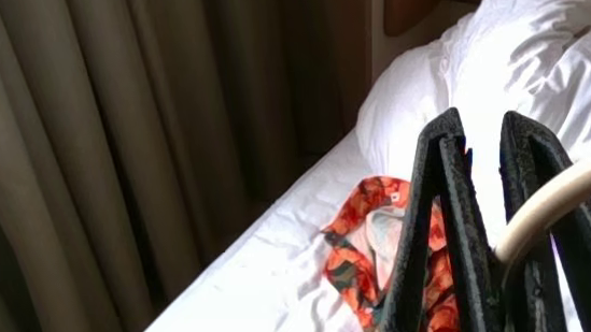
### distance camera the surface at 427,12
5.6 ft.

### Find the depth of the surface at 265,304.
3.8 ft.

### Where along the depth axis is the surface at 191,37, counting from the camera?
6.4 ft.

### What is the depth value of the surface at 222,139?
6.9 ft.

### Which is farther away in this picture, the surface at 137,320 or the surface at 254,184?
The surface at 254,184.

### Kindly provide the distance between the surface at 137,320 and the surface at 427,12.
3.6 ft.

